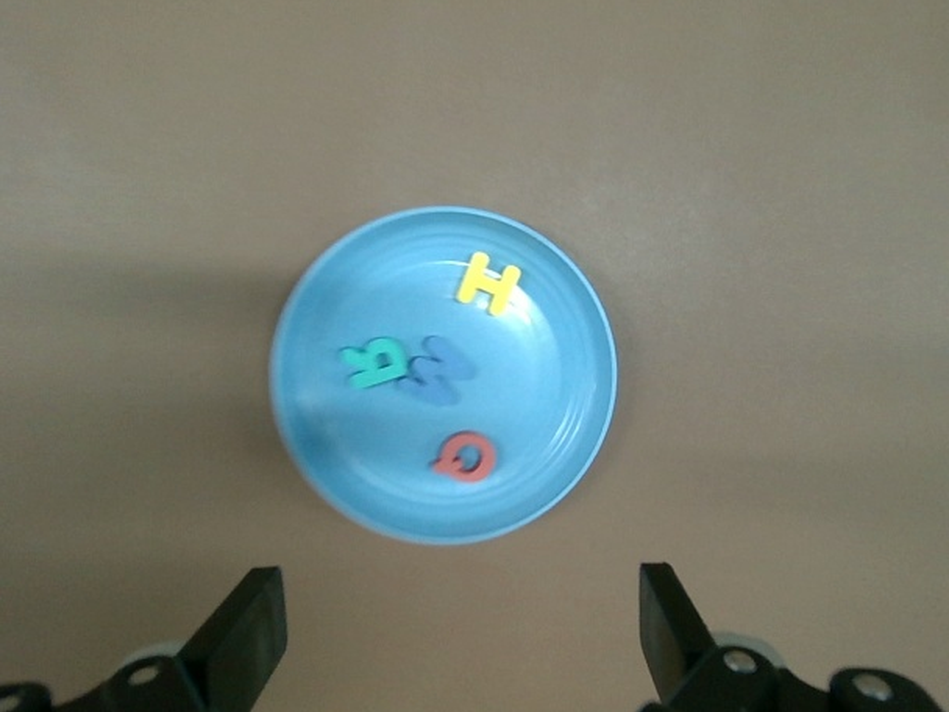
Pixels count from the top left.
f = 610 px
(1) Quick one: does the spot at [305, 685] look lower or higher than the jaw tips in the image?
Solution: lower
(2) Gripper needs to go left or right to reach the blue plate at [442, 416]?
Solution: left
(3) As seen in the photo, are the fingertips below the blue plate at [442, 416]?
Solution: yes
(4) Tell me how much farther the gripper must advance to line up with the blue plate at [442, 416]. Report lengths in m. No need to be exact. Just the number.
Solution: 0.21
